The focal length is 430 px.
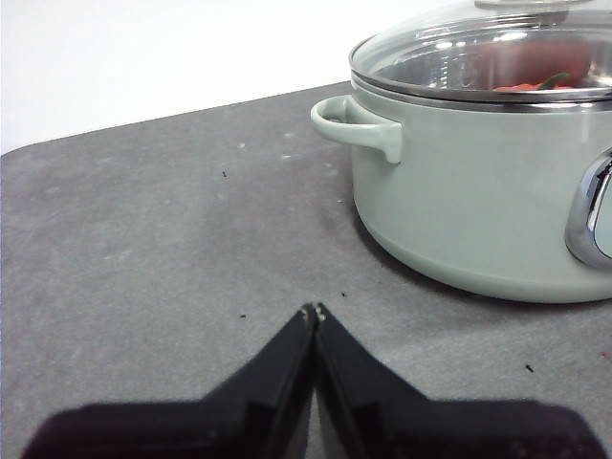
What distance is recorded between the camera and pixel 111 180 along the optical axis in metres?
0.540

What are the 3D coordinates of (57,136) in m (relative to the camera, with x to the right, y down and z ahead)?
(-0.416, -0.153, 0.712)

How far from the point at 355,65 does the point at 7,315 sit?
1.068 ft

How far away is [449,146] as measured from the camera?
23.0cm

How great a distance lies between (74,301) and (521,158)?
332mm

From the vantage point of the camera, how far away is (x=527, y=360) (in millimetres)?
246

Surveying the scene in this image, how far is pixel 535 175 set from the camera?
0.215 metres

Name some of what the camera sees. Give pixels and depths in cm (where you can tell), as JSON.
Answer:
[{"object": "bench", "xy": [144, 249], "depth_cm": 39.7}, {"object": "pumpkin", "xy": [535, 84]}]

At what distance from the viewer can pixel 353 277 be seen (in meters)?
0.326

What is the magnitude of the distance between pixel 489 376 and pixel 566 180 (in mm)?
112

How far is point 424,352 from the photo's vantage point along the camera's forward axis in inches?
10.27

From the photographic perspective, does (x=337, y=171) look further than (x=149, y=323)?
Yes

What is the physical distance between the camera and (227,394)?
80 millimetres

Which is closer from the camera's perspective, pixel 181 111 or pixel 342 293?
pixel 342 293

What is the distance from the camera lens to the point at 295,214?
0.414 meters

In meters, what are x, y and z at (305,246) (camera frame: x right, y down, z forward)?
(-0.006, 0.014, 0.369)

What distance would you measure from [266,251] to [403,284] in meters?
0.122

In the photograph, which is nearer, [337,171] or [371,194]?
[371,194]
